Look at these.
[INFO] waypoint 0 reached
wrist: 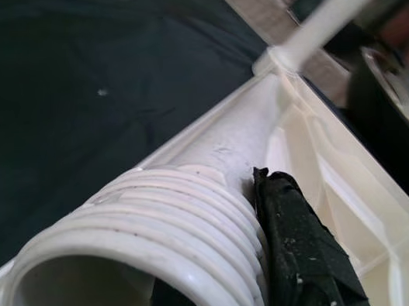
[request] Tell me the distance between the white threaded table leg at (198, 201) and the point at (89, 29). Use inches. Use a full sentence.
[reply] In the real scene, the white threaded table leg at (198, 201) and the point at (89, 29) are separated by 7.9 inches, point to point.
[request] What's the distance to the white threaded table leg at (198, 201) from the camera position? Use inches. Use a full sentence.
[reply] The picture puts the white threaded table leg at (198, 201) at a depth of 2.7 inches.
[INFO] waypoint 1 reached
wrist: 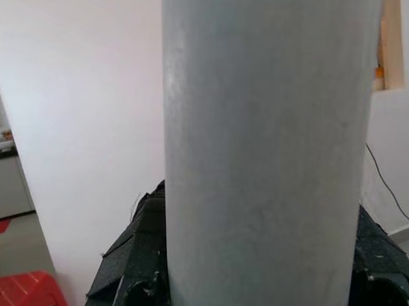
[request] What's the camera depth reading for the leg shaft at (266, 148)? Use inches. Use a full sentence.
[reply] The leg shaft at (266, 148) lies at roughly 2.0 inches from the camera.
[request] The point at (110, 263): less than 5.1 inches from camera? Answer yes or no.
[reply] Yes
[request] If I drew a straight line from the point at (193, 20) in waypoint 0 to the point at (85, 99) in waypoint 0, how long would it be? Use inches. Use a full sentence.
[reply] The distance from the point at (193, 20) in waypoint 0 to the point at (85, 99) in waypoint 0 is 7.3 inches.
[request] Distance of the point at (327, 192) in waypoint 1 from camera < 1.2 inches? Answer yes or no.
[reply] No
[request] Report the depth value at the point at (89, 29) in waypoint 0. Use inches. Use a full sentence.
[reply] The depth of the point at (89, 29) in waypoint 0 is 8.8 inches.
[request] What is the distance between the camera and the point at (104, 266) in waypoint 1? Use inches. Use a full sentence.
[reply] The z-distance from the camera to the point at (104, 266) in waypoint 1 is 2.7 inches.
